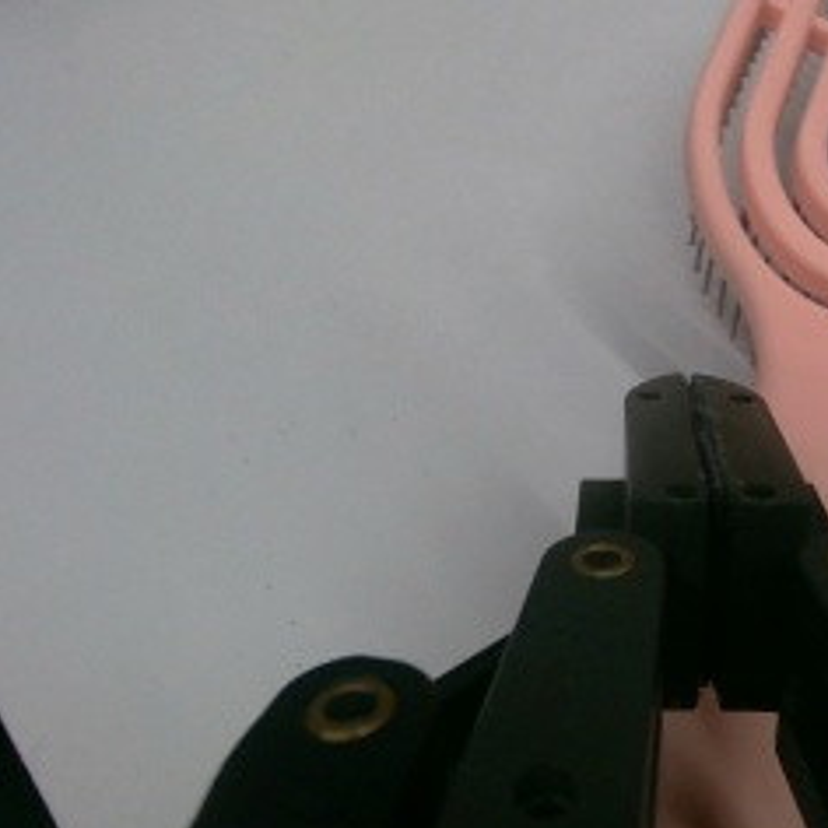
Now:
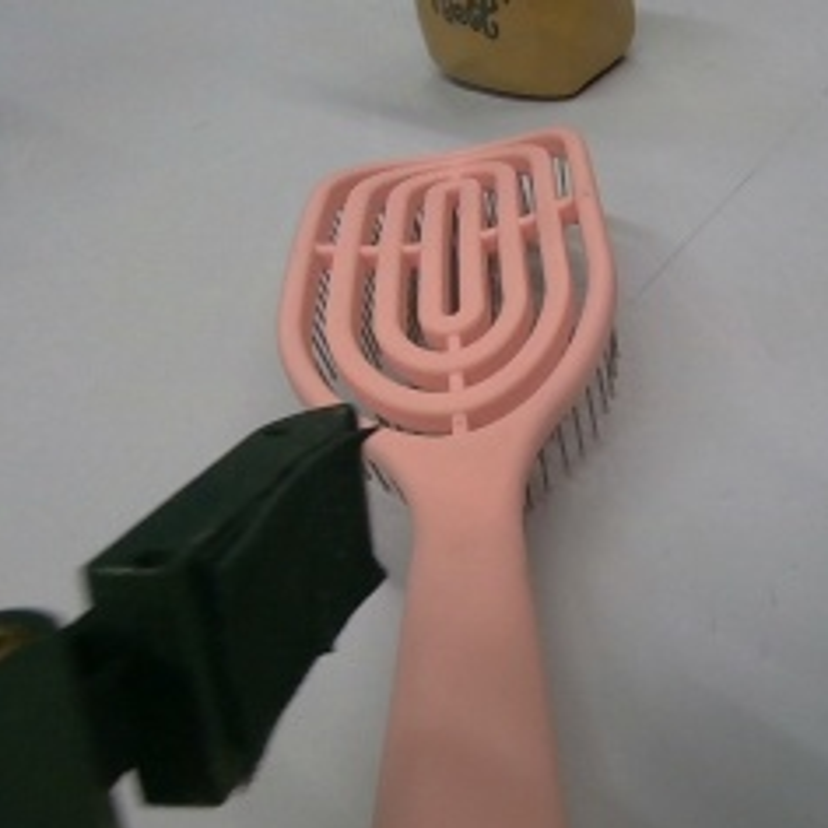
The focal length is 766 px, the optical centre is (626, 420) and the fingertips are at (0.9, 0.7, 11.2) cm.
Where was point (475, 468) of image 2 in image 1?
out of view
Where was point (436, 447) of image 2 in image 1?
[813, 317]
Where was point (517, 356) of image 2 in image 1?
out of view
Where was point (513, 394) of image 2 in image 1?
out of view
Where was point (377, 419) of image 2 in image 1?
[761, 250]
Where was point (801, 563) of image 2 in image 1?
out of view
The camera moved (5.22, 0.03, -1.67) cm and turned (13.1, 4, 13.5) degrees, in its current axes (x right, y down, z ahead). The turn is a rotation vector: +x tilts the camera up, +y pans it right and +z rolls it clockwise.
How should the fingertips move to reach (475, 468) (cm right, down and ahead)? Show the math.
Same point in image 1: out of view, so can't triangulate
Estimated depth: about 13.9 cm
Right of the camera = (x - centre x) * depth / focal length = (475 - 626) * 13.9 / 766 = -2.7 cm
Down from the camera = (y - centre y) * depth / focal length = (468 - 420) * 13.9 / 766 = 0.9 cm
From the fingertips = (right, down, depth) - fingertips = (-2.7, 0.9, 13.9) - (0.9, 0.7, 11.2) = (-3.6, 0.2, 2.7) cm
Between the fingers? no
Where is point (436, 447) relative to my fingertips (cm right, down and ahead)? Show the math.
Same point in image 1: (813, 317)
Lens distortion: small
With the camera's turn undone = (813, 317) rotated by (-13.1, -4, -13.5) degrees = (748, 458)
Parallax in x = 748 - 436 = 312 px
Pixels from centre = 748 - 626 = 122 px
Depth = (focal length * move right - pixels from centre * move ahead) / parallax = (766 * 5.22 - 122 * (-1.67)) / 312 = (3998.52 - (-203.74)) / 312 = 4202.26 / 312 = 13.5 cm
Right of the camera = (x - centre x) * depth / focal length = (436 - 626) * 13.5 / 766 = -3.3 cm
Down from the camera = (y - centre y) * depth / focal length = (447 - 420) * 13.5 / 766 = 0.5 cm
From the fingertips = (right, down, depth) - fingertips = (-3.3, 0.5, 13.5) - (0.9, 0.7, 11.2) = (-4.2, -0.2, 2.3) cm
Between the fingers? no
